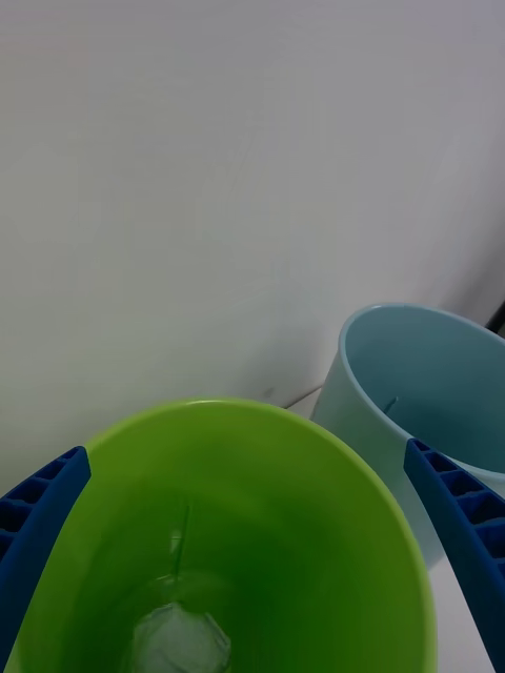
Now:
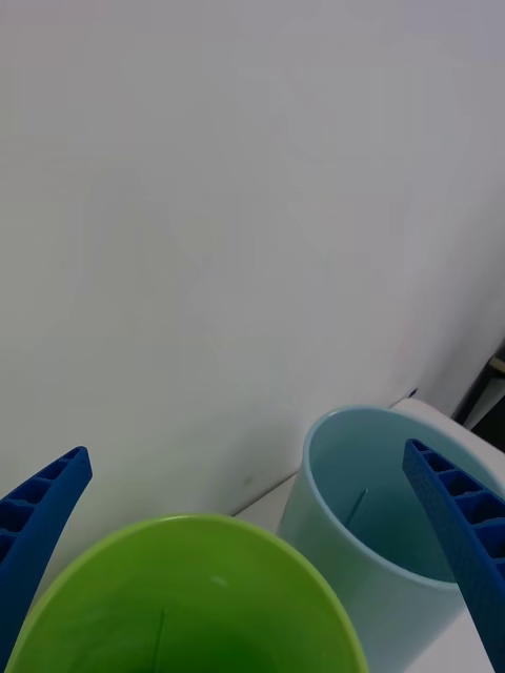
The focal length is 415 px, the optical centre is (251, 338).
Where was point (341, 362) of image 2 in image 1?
[372, 267]
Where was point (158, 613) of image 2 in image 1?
[182, 508]
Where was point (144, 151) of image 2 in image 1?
out of view
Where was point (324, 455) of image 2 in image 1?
[358, 356]
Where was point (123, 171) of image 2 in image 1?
out of view
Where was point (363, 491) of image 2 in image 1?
[396, 398]
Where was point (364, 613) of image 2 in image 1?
[405, 510]
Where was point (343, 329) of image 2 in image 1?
[377, 227]
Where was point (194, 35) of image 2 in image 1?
out of view
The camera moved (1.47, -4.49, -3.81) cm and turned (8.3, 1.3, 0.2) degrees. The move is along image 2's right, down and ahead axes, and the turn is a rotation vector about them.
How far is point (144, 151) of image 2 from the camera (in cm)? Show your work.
In image 1: out of view, so can't triangulate
Depth: about 23.2 cm
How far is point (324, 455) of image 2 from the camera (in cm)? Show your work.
In image 1: (358, 356)
Lens distortion: small
With the camera's turn undone = (358, 356) rotated by (-8.3, -1.3, -0.2) degrees = (350, 416)
Disparity in y = 416 - 455 = -39 px
Pixels from centre = 416 - 338 = 78 px
Depth = (focal length * move down - pixels from centre * move ahead) / disparity = (415 * (-4.49) - 78 * (-3.81)) / (-39) = (-1863.35 - (-297.18)) / (-39) = -1566.17 / (-39) = 40.2 cm
